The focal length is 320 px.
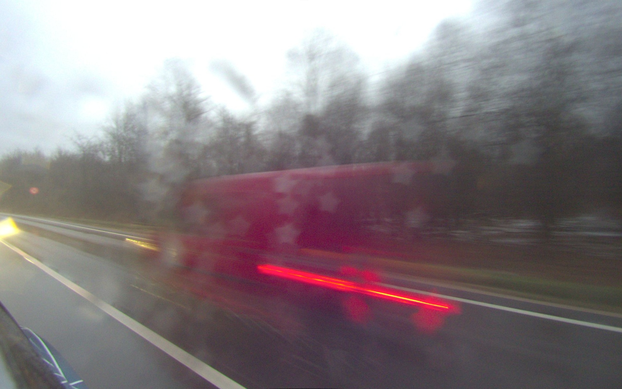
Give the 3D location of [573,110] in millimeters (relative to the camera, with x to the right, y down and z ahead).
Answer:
(8950, -2687, 10803)

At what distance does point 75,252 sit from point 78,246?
5.12 ft

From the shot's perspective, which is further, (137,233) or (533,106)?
(137,233)

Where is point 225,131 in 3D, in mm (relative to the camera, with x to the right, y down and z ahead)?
(-8735, -6514, 35147)

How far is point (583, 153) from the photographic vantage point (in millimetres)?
9992

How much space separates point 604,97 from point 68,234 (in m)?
20.2

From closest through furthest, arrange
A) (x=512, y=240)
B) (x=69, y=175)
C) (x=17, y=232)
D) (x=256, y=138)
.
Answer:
(x=512, y=240) → (x=256, y=138) → (x=17, y=232) → (x=69, y=175)

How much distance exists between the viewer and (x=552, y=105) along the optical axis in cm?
1102

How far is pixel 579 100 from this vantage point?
8983 mm

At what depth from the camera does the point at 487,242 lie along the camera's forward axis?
1.93 meters

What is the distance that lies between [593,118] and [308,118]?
12.0m

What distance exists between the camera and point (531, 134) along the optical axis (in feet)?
37.5

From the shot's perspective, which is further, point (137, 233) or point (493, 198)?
point (137, 233)

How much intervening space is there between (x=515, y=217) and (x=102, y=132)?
51483mm

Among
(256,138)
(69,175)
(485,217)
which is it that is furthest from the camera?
(69,175)

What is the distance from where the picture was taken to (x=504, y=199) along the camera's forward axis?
1.90 metres

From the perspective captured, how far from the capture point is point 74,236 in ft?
45.4

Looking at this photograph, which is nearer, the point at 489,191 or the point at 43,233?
the point at 489,191

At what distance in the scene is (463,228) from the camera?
2009 mm

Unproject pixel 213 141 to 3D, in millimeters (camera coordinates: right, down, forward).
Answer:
(-8905, -4888, 31142)

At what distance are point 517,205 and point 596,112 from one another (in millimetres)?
11635

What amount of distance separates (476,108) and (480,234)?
764mm

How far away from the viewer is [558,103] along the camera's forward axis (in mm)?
9267
